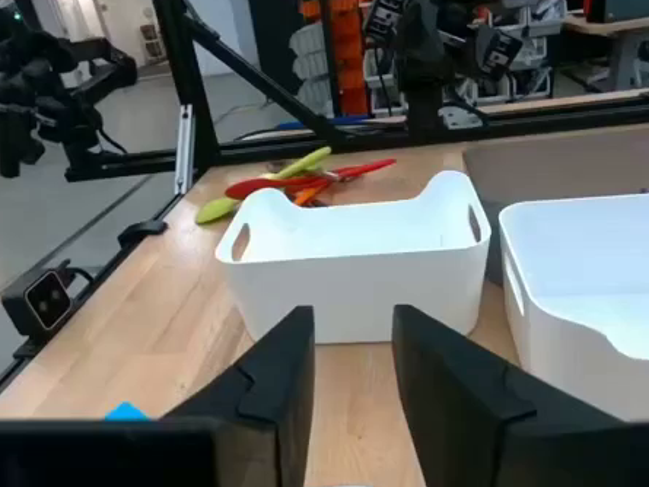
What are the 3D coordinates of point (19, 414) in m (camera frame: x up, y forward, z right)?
(-0.129, 0.342, -0.229)

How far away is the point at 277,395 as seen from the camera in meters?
0.064

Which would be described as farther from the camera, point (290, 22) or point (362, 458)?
point (290, 22)

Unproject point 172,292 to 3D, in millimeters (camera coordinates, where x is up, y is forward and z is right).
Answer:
(-49, 466, -152)

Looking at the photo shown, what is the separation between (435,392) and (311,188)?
1.787 feet

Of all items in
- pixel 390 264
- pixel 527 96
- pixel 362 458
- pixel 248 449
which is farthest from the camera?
pixel 527 96

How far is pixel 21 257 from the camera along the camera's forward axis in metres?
2.459

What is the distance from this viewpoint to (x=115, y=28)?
454.6cm

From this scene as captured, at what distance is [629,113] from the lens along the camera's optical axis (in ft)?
2.259

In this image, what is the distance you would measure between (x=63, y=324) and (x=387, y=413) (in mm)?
320

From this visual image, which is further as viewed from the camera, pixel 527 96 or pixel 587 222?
pixel 527 96

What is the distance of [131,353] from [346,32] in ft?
8.441

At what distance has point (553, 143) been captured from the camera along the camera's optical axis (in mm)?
671

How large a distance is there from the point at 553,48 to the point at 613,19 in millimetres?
242

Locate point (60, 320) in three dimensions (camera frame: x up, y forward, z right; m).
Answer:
(-0.072, 0.433, -0.250)

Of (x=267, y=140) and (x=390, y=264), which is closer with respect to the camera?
(x=390, y=264)

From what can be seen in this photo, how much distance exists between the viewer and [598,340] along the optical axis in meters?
0.237

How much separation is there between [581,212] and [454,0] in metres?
0.330

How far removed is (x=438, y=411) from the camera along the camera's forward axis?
79 mm

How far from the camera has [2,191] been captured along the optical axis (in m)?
3.486

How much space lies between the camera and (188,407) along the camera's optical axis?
6.2cm

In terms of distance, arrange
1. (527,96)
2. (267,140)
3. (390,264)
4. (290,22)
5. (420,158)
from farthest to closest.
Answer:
(290,22) → (527,96) → (267,140) → (420,158) → (390,264)

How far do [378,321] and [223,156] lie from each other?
53.8cm
